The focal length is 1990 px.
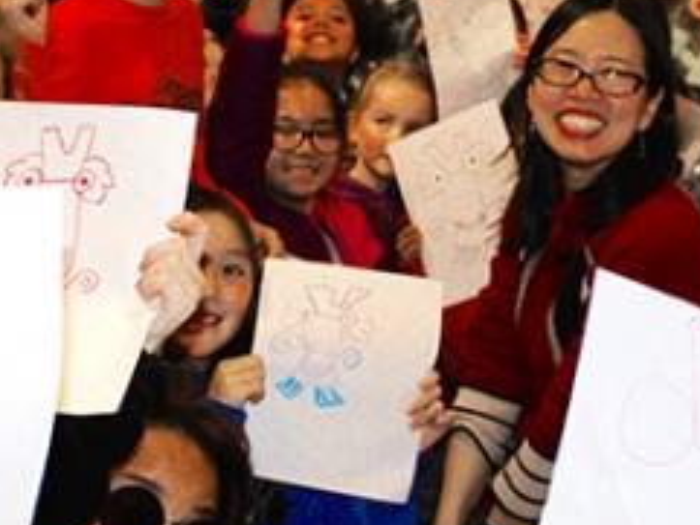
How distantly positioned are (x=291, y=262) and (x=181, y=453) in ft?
2.17

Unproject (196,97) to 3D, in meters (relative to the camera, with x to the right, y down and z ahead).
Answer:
(-0.27, -0.29, 3.45)

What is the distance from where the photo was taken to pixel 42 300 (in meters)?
1.53

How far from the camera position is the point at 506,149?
3872 millimetres

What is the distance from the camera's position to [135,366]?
2.19m

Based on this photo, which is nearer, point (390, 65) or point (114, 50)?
point (114, 50)

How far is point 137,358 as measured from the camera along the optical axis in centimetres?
220

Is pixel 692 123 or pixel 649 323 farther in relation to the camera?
pixel 692 123

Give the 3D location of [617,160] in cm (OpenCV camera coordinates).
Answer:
(43, -16, 317)

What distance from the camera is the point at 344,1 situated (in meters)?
4.70

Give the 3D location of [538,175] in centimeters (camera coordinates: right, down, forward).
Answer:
(31, -14, 326)

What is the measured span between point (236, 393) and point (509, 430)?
1.65ft

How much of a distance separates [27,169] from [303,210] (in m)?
1.61

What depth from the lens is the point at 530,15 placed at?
4561 millimetres

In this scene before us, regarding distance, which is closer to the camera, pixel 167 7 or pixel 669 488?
pixel 669 488

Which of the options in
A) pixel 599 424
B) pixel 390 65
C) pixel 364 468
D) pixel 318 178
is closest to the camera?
pixel 599 424

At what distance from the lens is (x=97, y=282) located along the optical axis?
7.29ft

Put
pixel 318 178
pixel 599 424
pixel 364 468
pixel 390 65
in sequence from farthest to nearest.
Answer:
1. pixel 390 65
2. pixel 318 178
3. pixel 364 468
4. pixel 599 424

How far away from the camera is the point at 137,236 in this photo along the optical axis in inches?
88.7

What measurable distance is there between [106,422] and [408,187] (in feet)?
5.71

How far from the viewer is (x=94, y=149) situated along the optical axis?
2.28m

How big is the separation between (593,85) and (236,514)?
957mm

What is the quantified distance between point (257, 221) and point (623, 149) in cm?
74
